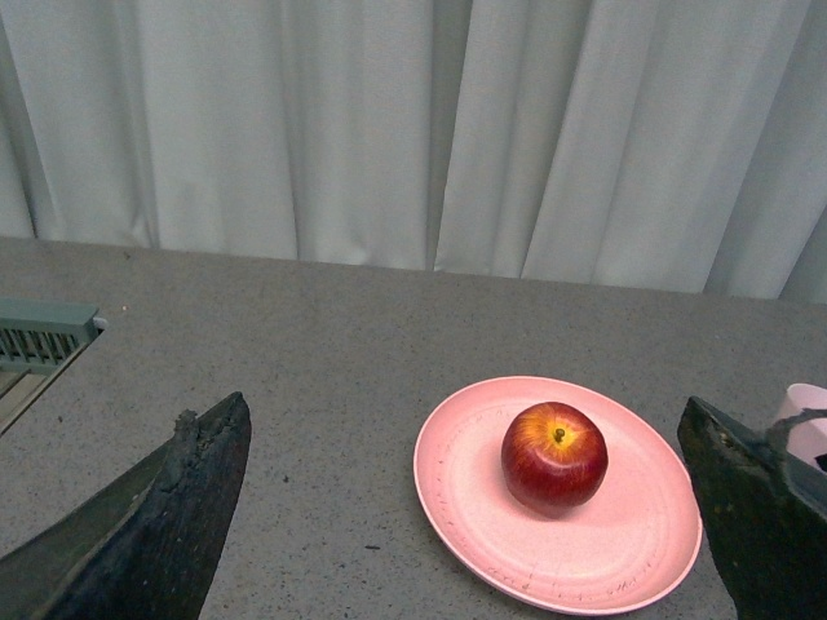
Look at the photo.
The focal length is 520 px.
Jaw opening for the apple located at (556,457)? About 3.0 inches.
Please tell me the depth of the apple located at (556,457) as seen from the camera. About 14.7 inches.
